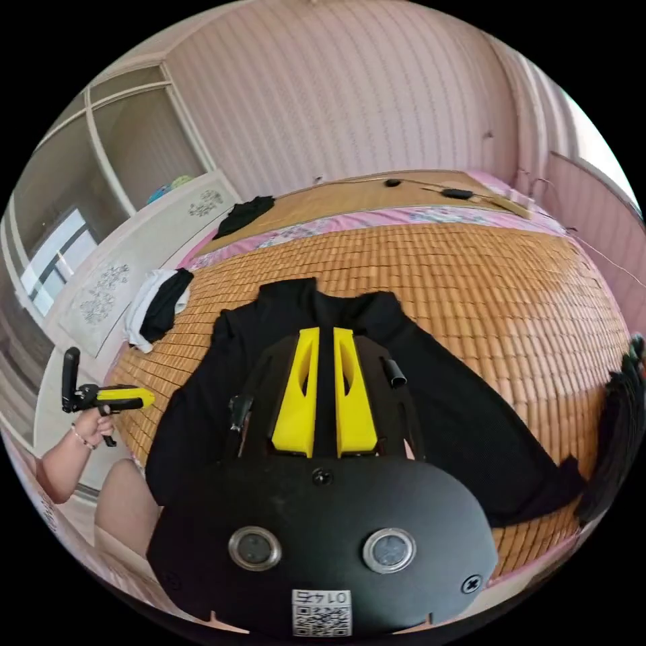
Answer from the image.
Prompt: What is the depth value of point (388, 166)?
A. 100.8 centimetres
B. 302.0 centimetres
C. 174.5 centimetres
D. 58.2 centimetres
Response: A. 100.8 centimetres

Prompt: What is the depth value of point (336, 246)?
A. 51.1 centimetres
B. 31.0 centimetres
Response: A. 51.1 centimetres

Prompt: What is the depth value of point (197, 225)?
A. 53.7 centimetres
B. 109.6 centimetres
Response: B. 109.6 centimetres

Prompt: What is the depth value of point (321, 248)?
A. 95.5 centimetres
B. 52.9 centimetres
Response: B. 52.9 centimetres

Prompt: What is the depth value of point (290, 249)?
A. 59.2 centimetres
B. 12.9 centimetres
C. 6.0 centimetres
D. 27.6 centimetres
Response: A. 59.2 centimetres

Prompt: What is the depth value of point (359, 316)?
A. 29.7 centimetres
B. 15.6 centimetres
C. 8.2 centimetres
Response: A. 29.7 centimetres

